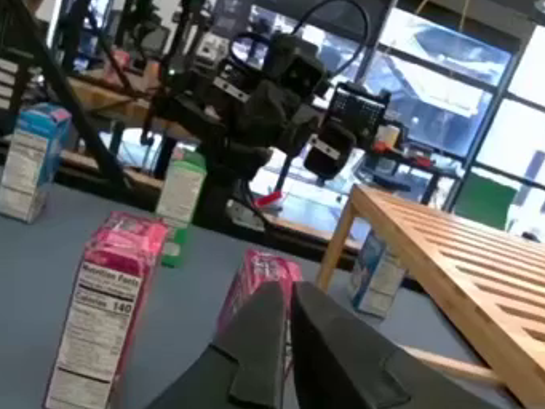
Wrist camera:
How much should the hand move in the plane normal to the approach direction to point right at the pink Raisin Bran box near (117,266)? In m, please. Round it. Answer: left 0.08m, down 0.07m
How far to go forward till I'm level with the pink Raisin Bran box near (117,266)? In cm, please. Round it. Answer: 17cm
